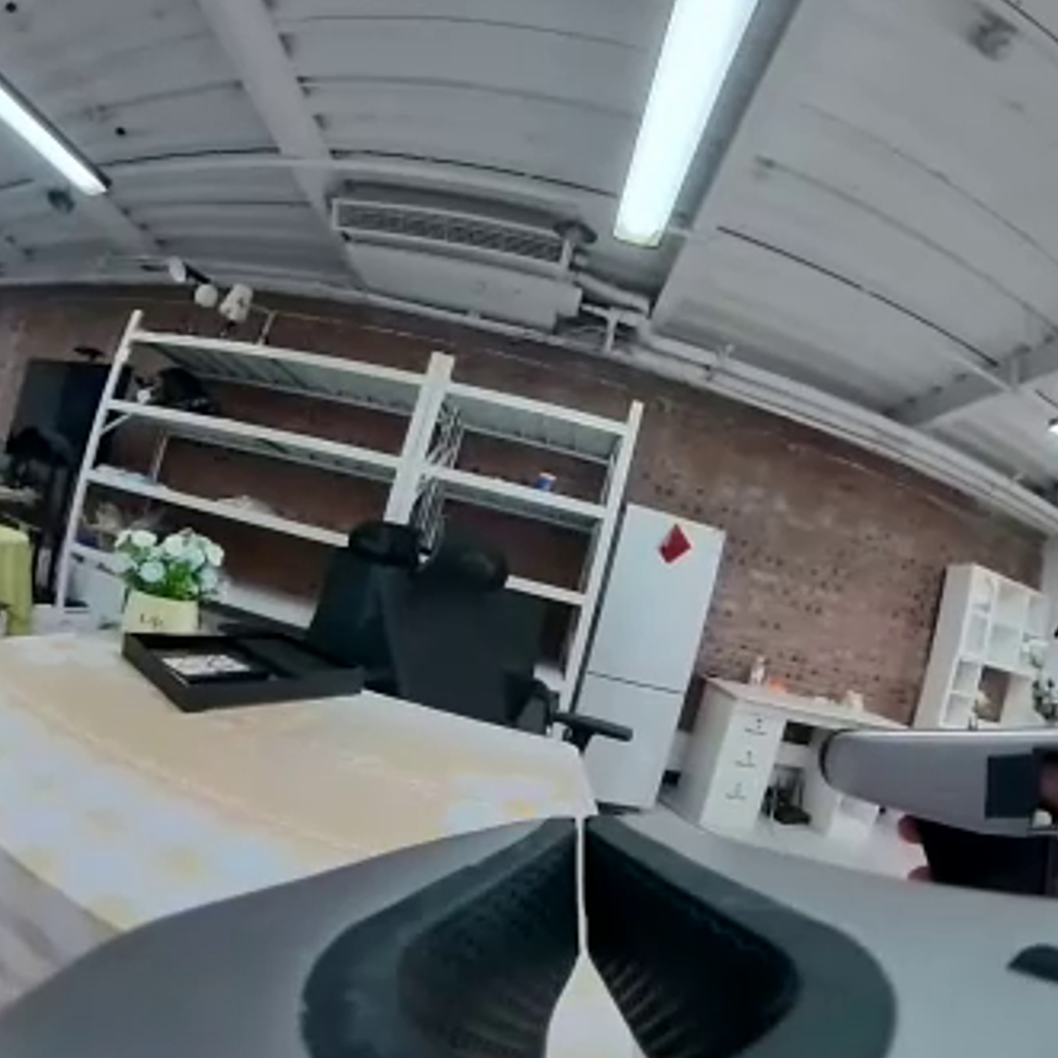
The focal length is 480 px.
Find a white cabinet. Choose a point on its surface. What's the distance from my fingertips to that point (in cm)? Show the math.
Where the fingertips would meet: at (607, 806), depth: about 11.0 cm
White cabinet: at (650, 631), depth: about 229.1 cm
Forward = object depth - fingertip depth = 229.1 - 11.0 = 218.1 cm
Right of the fingertips: about 35.9 cm
Down from the fingertips: about 17.0 cm
Distance = sqrt(forward^2 + right^2 + down^2) = sqrt(218.1^2 + 35.9^2 + 17.0^2) = 221.7 cm
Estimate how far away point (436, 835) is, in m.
0.407
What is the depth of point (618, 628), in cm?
227.9
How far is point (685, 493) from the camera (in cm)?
292.7
